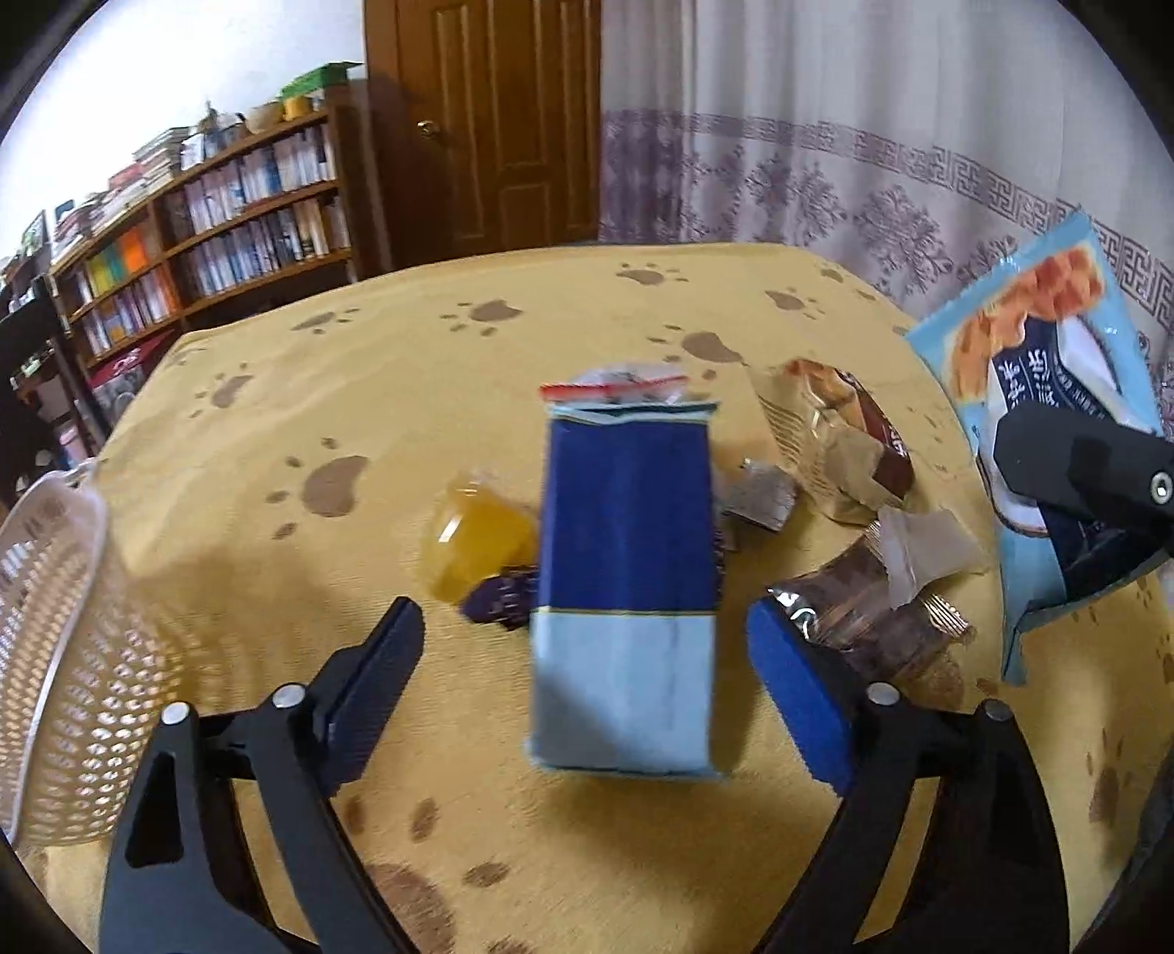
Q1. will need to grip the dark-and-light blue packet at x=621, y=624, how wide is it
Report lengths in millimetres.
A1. I'd put it at 51 mm.

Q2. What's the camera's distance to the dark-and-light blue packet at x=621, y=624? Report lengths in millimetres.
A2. I'd estimate 122 mm.

